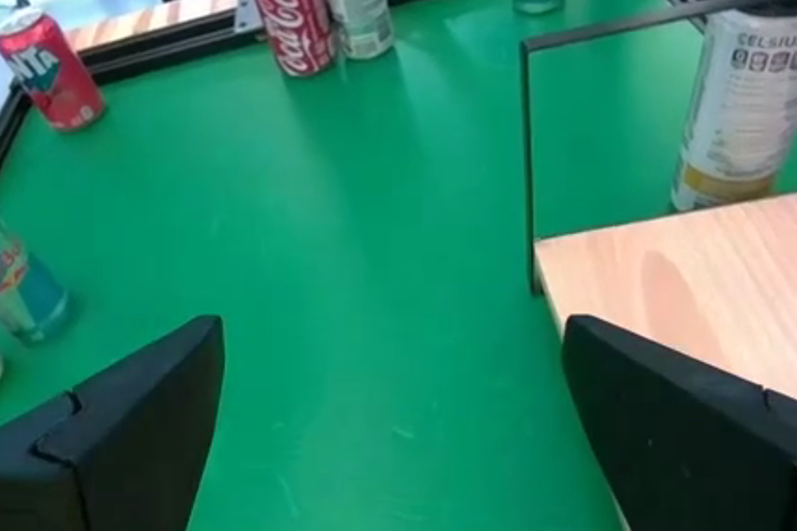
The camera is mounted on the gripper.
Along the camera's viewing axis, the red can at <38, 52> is 61.3 cm out.
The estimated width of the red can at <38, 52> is 6.7 cm.
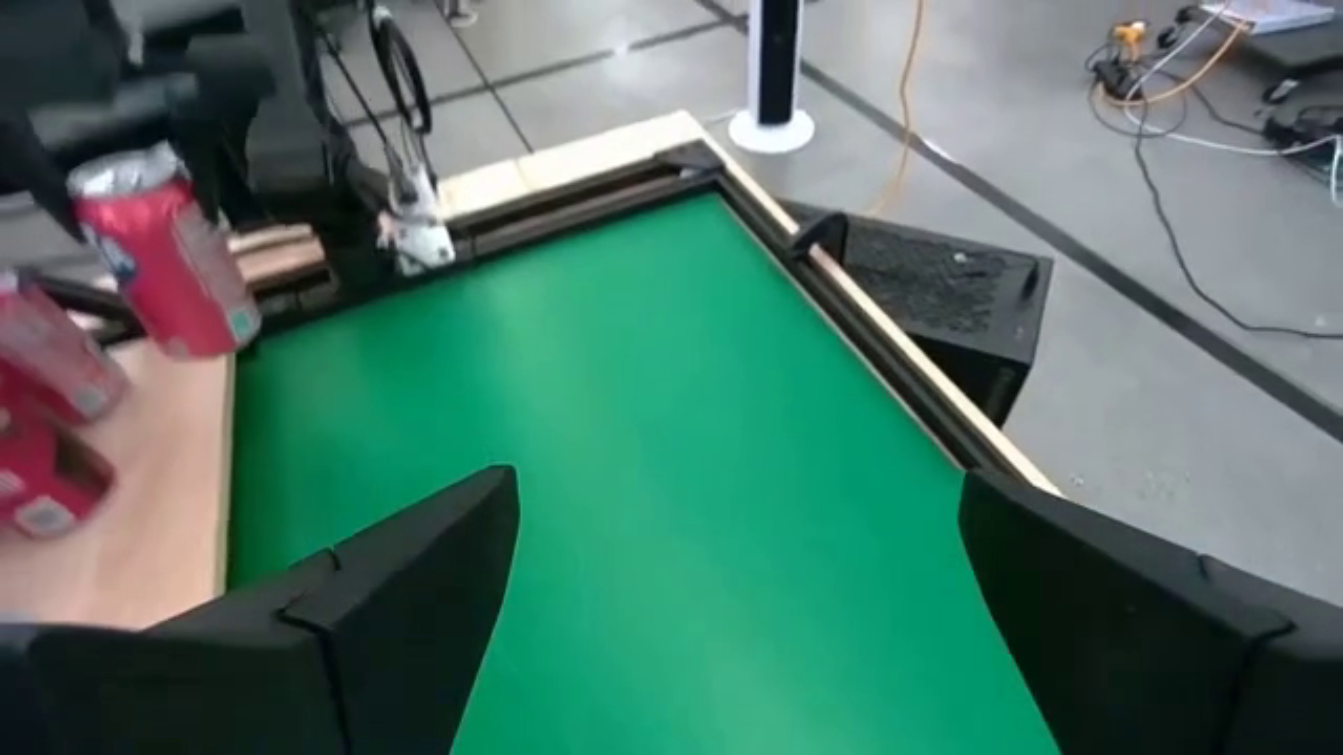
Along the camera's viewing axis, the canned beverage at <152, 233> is 39.4 cm out.
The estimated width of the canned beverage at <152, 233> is 6.4 cm.
